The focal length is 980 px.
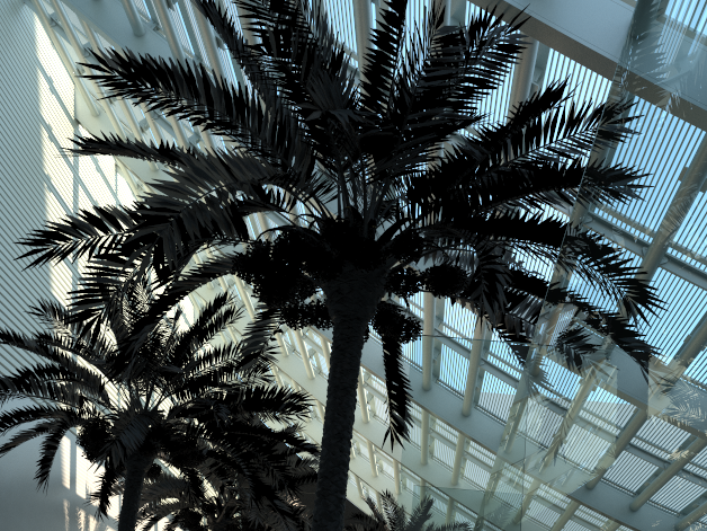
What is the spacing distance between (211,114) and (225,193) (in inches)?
35.6

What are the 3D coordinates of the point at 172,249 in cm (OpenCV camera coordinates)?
(-113, -8, 640)

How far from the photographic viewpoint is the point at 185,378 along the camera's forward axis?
1486 centimetres

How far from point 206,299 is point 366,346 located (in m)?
8.55

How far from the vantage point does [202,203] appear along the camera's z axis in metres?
6.61

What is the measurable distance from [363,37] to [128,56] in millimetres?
3560

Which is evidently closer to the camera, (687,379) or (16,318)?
(687,379)

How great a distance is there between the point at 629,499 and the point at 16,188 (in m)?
17.6

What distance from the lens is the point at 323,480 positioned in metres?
7.31

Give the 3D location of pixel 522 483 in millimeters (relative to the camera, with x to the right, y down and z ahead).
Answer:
(684, 874, 3867)

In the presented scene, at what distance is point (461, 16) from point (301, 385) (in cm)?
1724

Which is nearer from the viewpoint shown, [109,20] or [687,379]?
[687,379]

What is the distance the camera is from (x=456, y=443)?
13.0 feet

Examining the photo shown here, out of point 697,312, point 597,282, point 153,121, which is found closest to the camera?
point 697,312

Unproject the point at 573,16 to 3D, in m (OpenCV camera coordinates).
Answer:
(1.81, -2.01, 8.35)

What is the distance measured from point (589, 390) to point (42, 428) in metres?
13.1

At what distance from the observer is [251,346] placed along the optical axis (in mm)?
9953

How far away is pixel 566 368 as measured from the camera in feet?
9.31

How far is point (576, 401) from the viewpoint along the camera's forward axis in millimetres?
2551

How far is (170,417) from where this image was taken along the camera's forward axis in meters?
13.5

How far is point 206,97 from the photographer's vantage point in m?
7.20

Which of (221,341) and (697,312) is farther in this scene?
(221,341)

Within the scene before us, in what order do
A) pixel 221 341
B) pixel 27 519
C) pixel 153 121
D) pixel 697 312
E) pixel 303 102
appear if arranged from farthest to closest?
1. pixel 221 341
2. pixel 153 121
3. pixel 27 519
4. pixel 303 102
5. pixel 697 312
